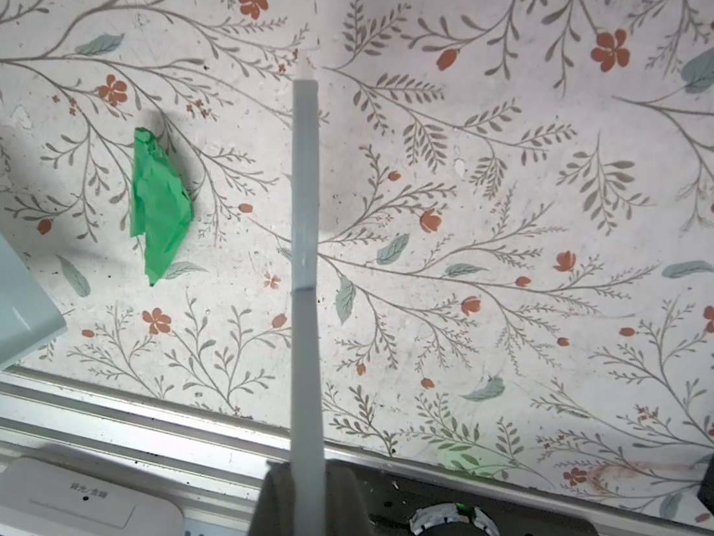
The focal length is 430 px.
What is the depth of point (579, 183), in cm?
23.6
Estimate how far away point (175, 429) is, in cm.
31.1
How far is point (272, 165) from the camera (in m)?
0.244
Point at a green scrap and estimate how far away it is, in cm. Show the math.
Location: (158, 208)
Opposite edges: (159, 280), (164, 149)
Span in the image = √((164 − 159)² + (280 − 149)²) = 131 px
Physical span ≈ 7.2 cm
Depth = focal length × physical span ÷ span in the image = 430 × 7.2 ÷ 131 = 23.6 cm
